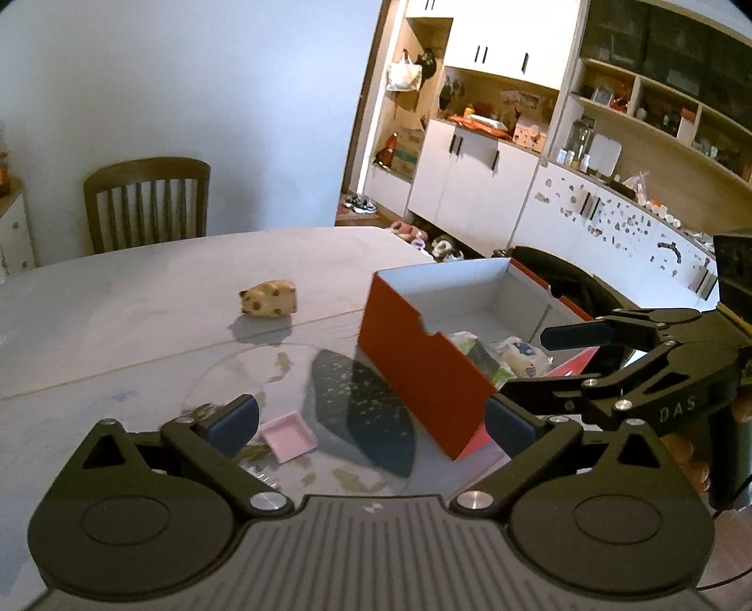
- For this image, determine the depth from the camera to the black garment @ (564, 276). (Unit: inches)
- 32 inches
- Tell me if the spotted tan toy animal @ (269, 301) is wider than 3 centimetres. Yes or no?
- yes
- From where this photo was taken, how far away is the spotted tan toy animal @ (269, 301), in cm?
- 43 centimetres
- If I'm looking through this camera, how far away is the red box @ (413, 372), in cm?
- 37 centimetres
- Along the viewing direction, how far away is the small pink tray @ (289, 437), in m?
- 0.32 metres
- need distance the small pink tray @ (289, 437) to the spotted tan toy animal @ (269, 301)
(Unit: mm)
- 184 millimetres
